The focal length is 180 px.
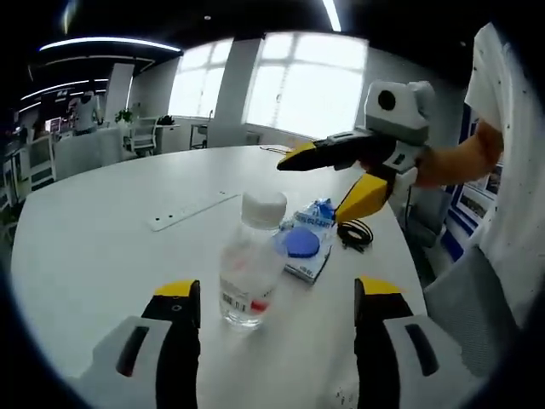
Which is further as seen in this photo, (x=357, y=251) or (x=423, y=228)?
(x=423, y=228)

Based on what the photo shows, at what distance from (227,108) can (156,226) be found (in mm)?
2973

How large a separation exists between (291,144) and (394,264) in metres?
1.81

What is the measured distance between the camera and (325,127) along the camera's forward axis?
2.26 metres

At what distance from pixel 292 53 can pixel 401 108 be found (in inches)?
116.03

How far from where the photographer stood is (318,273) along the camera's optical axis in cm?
29.8

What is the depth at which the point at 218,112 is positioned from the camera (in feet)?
9.15

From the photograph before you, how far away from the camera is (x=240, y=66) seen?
2369mm

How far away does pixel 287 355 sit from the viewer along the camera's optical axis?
154 millimetres

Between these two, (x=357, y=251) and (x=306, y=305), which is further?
(x=357, y=251)

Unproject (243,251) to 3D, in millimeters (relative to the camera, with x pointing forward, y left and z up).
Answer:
(127, 25, -36)

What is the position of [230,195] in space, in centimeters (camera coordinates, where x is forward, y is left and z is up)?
(52.1, 14.1, 2.1)

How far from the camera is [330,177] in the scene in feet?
3.42

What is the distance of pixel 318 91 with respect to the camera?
7.006ft

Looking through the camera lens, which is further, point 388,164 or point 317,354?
point 317,354

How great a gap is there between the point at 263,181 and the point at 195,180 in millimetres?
262

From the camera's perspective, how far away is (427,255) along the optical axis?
4.187 feet
